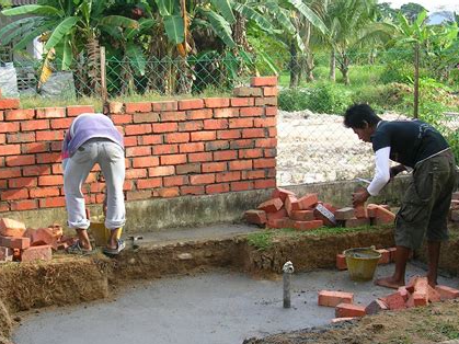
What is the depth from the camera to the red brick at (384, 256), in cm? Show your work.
Opposite edges: (383, 248), (383, 265)
True span parallel to the image plane ≈ 16.5 cm
Apparent span = 265 − 248 = 17 px
Focal length ≈ 650 px
Distance = focal length × true span ÷ apparent span = 650 × 16.5 ÷ 17 = 630.9 cm
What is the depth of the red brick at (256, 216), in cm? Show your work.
Opposite edges: (243, 218), (266, 218)
True span parallel to the image plane ≈ 25.0 cm
Apparent span = 266 − 243 = 23 px
Distance = focal length × true span ÷ apparent span = 650 × 25.0 ÷ 23 = 706.5 cm
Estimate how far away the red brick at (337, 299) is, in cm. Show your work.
Opposite edges: (317, 298), (353, 300)
True span parallel to the image plane ≈ 30.5 cm
Apparent span = √((353 − 317)² + (300 − 298)²) = 36 px
Distance = focal length × true span ÷ apparent span = 650 × 30.5 ÷ 36 = 550.7 cm
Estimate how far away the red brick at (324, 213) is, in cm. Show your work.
Opposite edges: (315, 205), (336, 224)
True span parallel to the image plane ≈ 29.4 cm
Apparent span = √((336 − 315)² + (224 − 205)²) = 28 px
Distance = focal length × true span ÷ apparent span = 650 × 29.4 ÷ 28 = 682.5 cm
